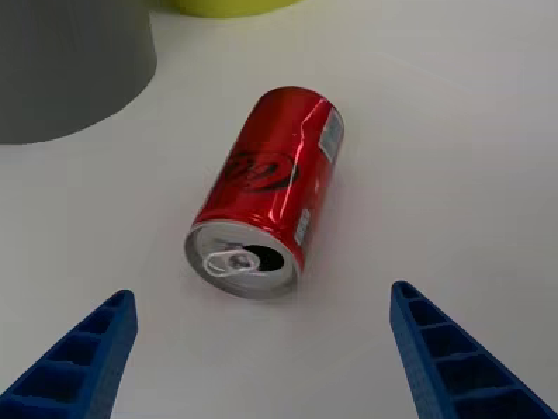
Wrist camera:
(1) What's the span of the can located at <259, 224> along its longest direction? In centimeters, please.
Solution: I make the can located at <259, 224> about 10.8 cm.
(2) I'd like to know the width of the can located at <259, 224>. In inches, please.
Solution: I'd put it at 1.9 in.
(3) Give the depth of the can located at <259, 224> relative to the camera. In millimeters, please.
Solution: 223 mm or so.
